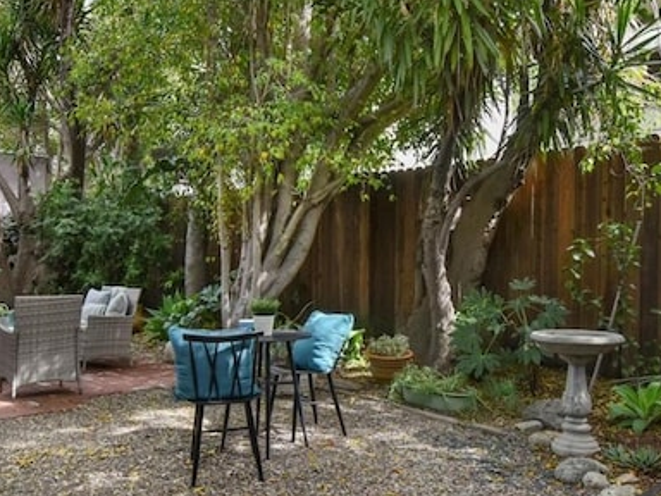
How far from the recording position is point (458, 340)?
5.56 m

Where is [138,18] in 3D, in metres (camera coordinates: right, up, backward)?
(-1.92, 2.29, -7.02)

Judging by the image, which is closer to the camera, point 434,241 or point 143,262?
point 434,241

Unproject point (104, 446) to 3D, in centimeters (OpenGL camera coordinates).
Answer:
(-147, -129, -435)

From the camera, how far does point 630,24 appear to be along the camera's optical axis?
19.3 feet

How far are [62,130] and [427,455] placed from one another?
9329 mm

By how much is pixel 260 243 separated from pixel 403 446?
3322 millimetres

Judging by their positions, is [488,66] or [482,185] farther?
[482,185]

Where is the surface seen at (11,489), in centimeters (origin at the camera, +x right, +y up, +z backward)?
(-169, -128, -355)

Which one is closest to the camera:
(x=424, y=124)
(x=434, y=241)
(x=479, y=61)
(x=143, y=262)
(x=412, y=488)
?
(x=412, y=488)

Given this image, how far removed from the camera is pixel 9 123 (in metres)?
10.7

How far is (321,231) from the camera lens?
333 inches

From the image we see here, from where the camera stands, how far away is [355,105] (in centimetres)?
684

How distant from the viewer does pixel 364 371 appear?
6.93 metres

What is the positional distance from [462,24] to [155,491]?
3.64 m

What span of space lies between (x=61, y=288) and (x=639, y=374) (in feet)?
27.8

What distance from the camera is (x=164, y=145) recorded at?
7.97 m

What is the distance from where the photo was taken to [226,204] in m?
7.26

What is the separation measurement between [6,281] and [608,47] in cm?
839

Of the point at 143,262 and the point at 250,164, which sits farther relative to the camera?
the point at 143,262

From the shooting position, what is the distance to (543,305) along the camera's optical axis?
229 inches

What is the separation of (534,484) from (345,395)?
8.30ft

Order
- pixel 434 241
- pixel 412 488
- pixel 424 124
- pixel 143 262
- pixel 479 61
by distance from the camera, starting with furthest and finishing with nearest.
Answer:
pixel 143 262 → pixel 424 124 → pixel 434 241 → pixel 479 61 → pixel 412 488
